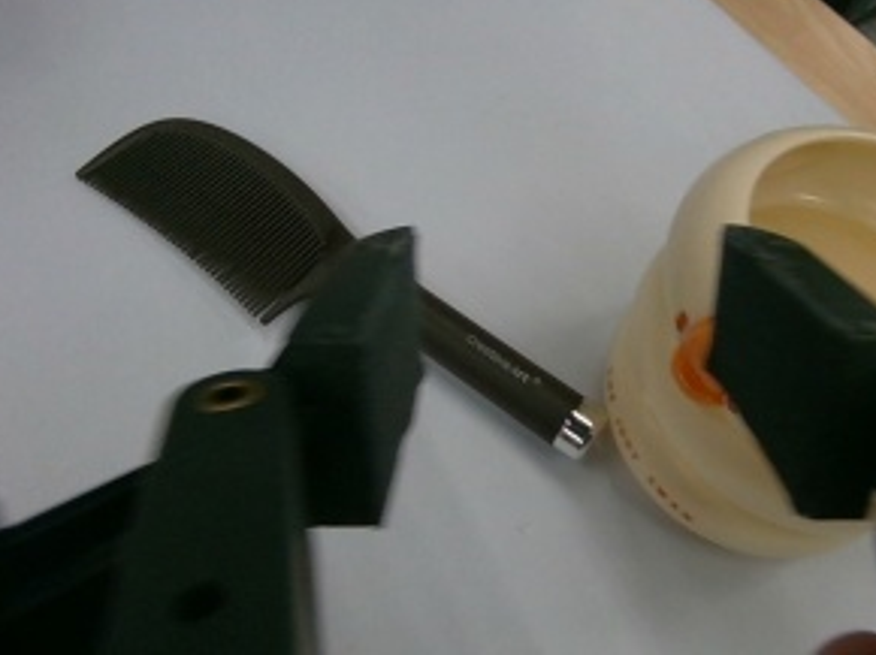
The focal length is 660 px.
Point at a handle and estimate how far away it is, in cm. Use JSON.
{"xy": [521, 387], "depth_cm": 21.2}
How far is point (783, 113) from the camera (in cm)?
32.9
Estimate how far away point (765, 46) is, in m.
0.382
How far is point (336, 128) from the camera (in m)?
0.282
